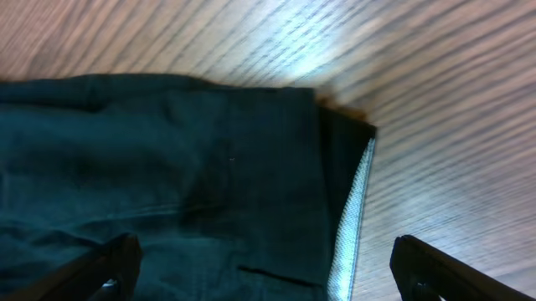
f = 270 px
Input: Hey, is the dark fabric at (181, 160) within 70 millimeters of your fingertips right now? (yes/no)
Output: No.
